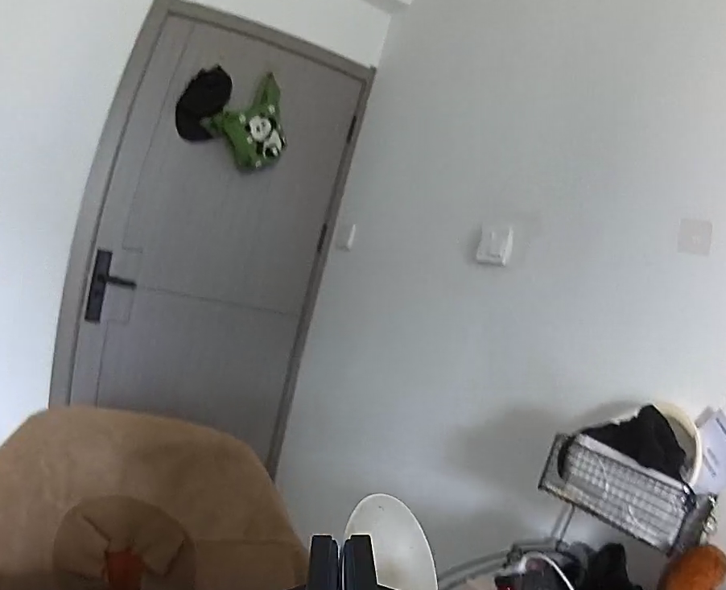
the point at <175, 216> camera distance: 155 centimeters.
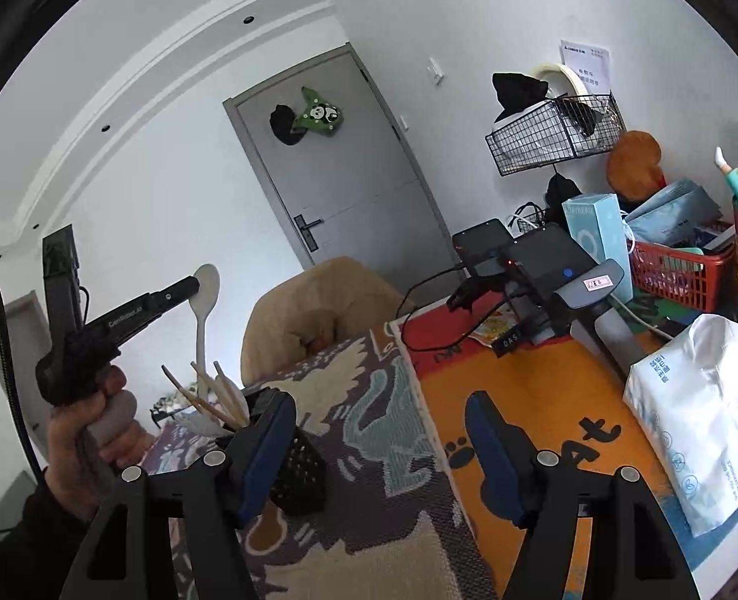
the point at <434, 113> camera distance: 107 centimeters.
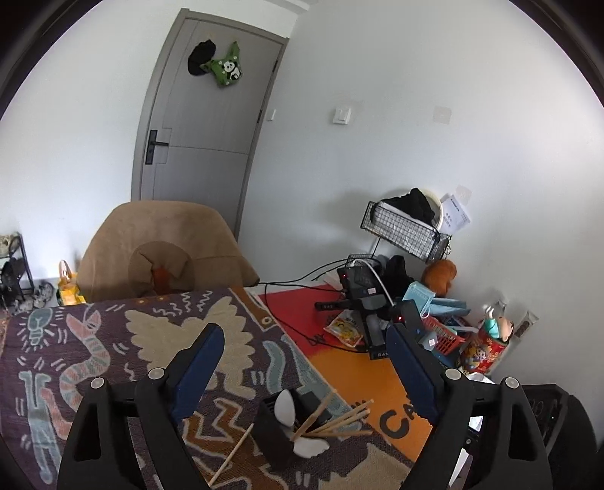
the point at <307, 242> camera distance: 119 centimeters.
